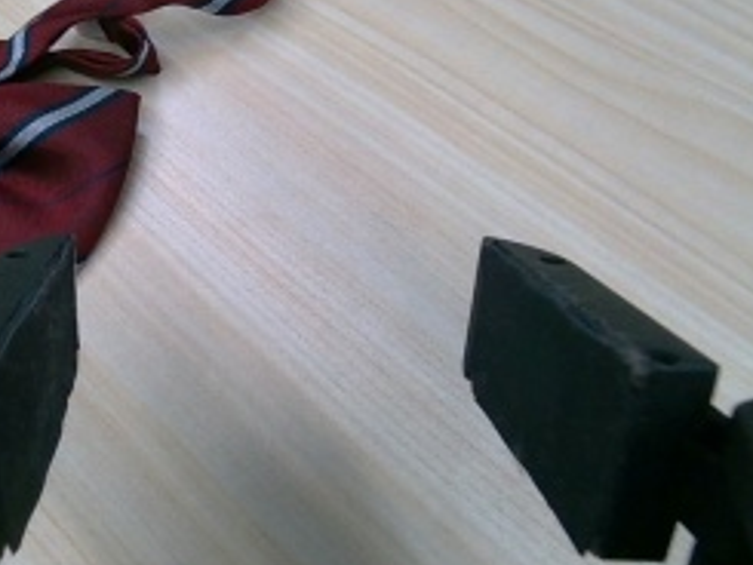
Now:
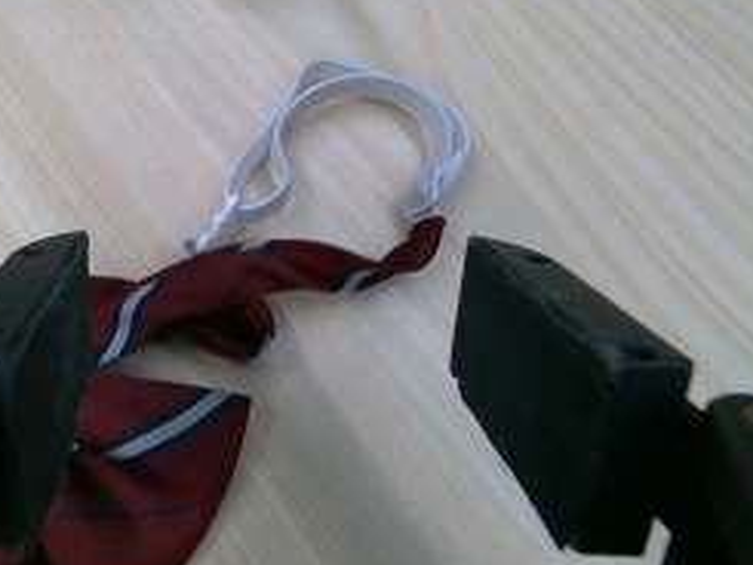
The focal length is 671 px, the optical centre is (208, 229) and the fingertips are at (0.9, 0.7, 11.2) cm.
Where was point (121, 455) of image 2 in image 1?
[19, 144]
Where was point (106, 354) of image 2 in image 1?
[4, 74]
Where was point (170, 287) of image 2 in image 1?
[53, 10]
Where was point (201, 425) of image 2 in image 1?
[93, 109]
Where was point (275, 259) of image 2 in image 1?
out of view
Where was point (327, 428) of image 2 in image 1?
[217, 128]
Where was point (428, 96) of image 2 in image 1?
out of view
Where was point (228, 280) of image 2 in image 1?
out of view
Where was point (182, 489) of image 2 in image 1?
[84, 164]
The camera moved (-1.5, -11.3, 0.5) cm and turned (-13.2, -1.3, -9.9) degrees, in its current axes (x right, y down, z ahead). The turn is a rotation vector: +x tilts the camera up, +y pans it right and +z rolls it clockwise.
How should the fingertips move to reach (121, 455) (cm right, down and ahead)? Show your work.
In image 1: (19, 144)
Lens distortion: small
With the camera's turn undone = (19, 144) rotated by (13.2, 1.3, 9.9) degrees = (56, -52)
Parallax in y = -52 − 455 = -507 px
Pixels from centre = -52 − 229 = -281 px
Depth = (focal length × move down − pixels from centre × move ahead) / parallax = (671 × (-11.3) − (-281) × 0.5) / (-507) = (-7582.3 − (-140.5)) / (-507) = -7441.8 / (-507) = 14.7 cm
Right of the camera = (x − centre x) × depth / focal length = (121 − 208) × 14.7 / 671 = -1.9 cm
Down from the camera = (y − centre y) × depth / focal length = (455 − 229) × 14.7 / 671 = 5.0 cm
From the fingertips = (right, down, depth) − fingertips = (-1.9, 5.0, 14.7) − (0.9, 0.7, 11.2) = (-2.8, 4.3, 3.5) cm
Between the fingers? no
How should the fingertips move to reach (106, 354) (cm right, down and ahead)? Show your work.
In image 1: (4, 74)
Lens distortion: small
With the camera's turn undone = (4, 74) rotated by (13.2, 1.3, 9.9) degrees = (49, -135)
Parallax in y = -135 − 354 = -489 px
Pixels from centre = -135 − 229 = -364 px
Depth = (focal length × move down − pixels from centre × move ahead) / parallax = (671 × (-11.3) − (-364) × 0.5) / (-489) = (-7582.3 − (-182)) / (-489) = -7400.3 / (-489) = 15.1 cm
Right of the camera = (x − centre x) × depth / focal length = (106 − 208) × 15.1 / 671 = -2.3 cm
Down from the camera = (y − centre y) × depth / focal length = (354 − 229) × 15.1 / 671 = 2.8 cm
From the fingertips = (right, down, depth) − fingertips = (-2.3, 2.8, 15.1) − (0.9, 0.7, 11.2) = (-3.2, 2.1, 3.9) cm
Between the fingers? no
